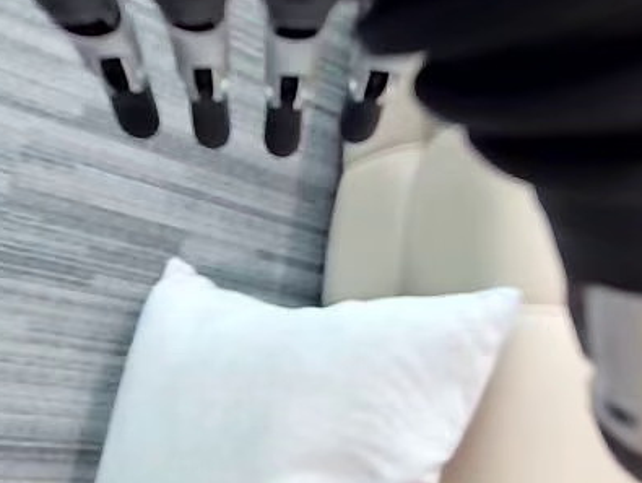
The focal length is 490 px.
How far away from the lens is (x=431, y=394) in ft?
1.12

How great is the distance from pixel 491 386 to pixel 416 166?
9.18 inches

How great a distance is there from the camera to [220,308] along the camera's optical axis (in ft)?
1.55

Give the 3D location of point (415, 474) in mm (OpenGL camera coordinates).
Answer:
(60, -152, -329)

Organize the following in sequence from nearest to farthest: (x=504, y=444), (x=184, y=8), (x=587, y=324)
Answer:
(x=184, y=8)
(x=587, y=324)
(x=504, y=444)

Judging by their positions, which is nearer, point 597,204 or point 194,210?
point 597,204

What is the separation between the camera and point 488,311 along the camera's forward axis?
373mm

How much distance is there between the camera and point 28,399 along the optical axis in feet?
1.63

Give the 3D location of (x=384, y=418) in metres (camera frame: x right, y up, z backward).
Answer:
(0.041, -0.119, -0.335)

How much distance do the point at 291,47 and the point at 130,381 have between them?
40.8cm

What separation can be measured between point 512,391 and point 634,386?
0.844 feet

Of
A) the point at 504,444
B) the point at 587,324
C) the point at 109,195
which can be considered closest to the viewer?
the point at 587,324

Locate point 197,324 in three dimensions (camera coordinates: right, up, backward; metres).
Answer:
(-0.120, -0.080, -0.463)

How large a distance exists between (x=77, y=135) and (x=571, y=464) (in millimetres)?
564

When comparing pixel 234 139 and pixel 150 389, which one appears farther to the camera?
pixel 234 139

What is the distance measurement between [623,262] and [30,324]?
1.816 ft

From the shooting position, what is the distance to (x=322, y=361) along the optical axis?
0.37m

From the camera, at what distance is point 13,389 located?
0.49 meters

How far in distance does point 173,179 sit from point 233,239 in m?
0.11

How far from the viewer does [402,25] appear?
83mm

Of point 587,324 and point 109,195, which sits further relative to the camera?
point 109,195

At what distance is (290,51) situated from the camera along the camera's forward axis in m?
0.16

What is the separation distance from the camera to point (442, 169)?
48.1 centimetres
